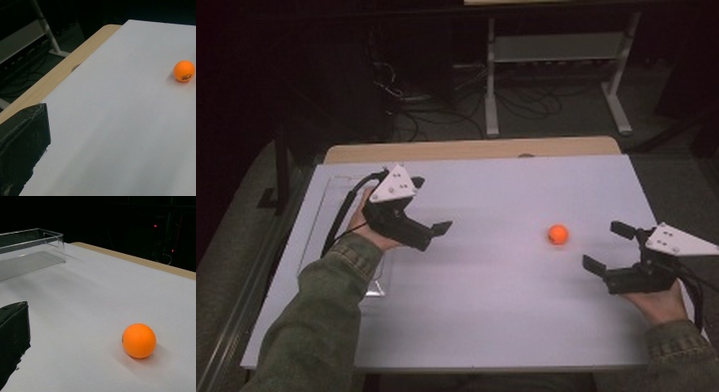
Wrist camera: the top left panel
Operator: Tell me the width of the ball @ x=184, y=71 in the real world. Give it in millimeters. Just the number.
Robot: 39
